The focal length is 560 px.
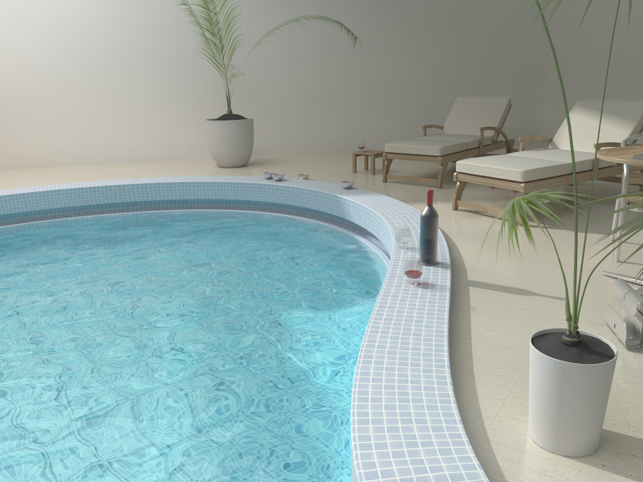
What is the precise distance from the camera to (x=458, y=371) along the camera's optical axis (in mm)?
2212

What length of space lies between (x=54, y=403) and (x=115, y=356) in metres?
0.47

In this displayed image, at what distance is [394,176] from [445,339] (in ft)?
13.2

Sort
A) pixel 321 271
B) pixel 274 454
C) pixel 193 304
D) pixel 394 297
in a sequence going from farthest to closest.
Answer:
pixel 321 271 → pixel 193 304 → pixel 394 297 → pixel 274 454

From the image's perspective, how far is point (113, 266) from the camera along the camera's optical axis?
4.44 metres

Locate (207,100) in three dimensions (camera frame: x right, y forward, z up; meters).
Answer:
(-1.72, 8.38, 2.11)

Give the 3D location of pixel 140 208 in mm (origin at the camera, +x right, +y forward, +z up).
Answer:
(-2064, 6366, 377)

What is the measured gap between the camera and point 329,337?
3.11m

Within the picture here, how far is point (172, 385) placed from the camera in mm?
2669

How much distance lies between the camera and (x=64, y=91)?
796 centimetres

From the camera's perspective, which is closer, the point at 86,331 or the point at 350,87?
the point at 86,331

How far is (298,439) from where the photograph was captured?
2.24m

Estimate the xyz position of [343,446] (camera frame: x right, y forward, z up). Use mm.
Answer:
(85, 2186, -807)

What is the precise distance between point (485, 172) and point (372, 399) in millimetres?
3042

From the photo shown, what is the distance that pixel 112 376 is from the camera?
2.76m

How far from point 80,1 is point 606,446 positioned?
27.2ft

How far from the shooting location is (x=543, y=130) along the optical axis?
31.6 ft

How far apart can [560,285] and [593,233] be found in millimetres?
1211

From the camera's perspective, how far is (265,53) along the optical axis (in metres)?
8.36

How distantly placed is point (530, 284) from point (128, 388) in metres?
2.18

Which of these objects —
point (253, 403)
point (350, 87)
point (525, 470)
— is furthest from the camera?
point (350, 87)

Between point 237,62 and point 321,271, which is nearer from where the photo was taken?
point 321,271

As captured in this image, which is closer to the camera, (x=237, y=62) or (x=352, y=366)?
(x=352, y=366)
